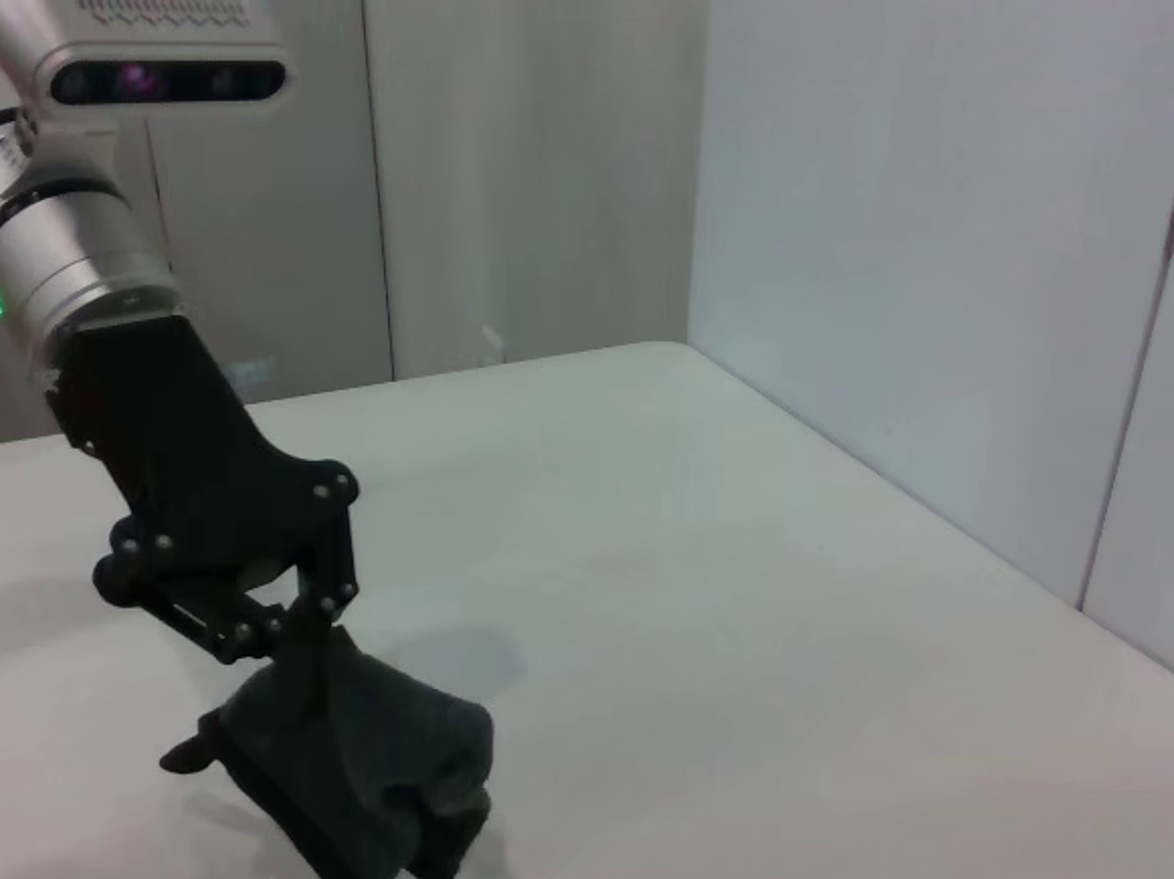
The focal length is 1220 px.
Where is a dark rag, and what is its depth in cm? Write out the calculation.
Location: (368, 762)
Opposite edges: (293, 839), (414, 679)
Size in pixels = sqrt((414 - 293)^2 + (839 - 679)^2) = 201 px
Actual size ≈ 6.2 cm
Distance = focal length * actual size / size in pixels = 1220 * 6.2 / 201 = 37.6 cm
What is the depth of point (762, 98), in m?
0.759
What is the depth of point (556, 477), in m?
0.716
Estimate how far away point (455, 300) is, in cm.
176.7
